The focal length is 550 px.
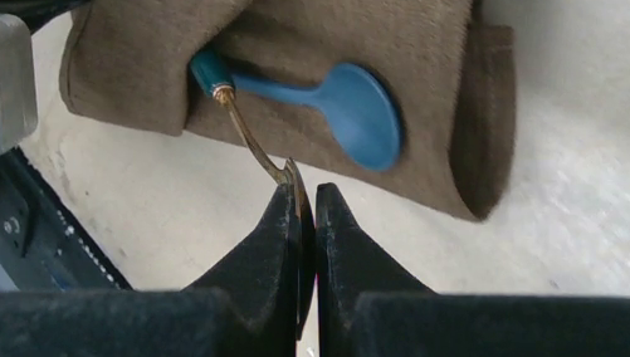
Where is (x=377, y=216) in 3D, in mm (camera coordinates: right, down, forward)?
(27, 16, 242)

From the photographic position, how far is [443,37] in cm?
15.5

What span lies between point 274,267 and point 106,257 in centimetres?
35.2

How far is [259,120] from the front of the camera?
243 millimetres

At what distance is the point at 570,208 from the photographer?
0.626 feet

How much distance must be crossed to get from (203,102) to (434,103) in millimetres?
123

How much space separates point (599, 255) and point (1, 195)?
0.445 m

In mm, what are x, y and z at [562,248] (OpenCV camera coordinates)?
(89, 25, 197)

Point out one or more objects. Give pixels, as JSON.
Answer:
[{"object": "thin utensil", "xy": [239, 121]}]

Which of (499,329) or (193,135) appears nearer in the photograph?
(499,329)

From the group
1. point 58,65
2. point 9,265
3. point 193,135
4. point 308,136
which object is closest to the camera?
point 308,136

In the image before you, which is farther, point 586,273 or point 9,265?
point 9,265

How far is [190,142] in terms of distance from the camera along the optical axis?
0.997 feet

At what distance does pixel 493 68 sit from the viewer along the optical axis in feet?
0.597

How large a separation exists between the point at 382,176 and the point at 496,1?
0.076m

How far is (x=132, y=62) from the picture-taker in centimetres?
26.9

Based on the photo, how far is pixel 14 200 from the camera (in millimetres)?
441

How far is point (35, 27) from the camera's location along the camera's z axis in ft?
0.863
